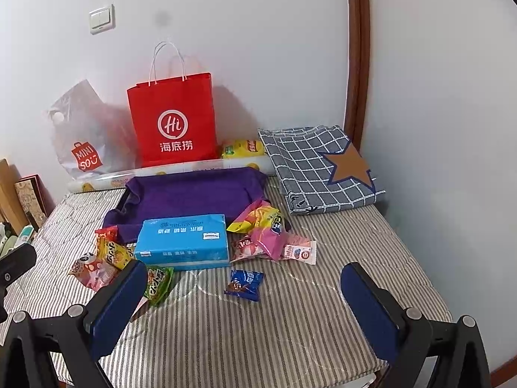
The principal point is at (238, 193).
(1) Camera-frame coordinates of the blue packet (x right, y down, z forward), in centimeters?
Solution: [0.3, 13.4, 33.3]
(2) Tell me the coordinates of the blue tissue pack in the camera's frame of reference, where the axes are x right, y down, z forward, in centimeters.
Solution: [-9.6, 7.4, 35.6]
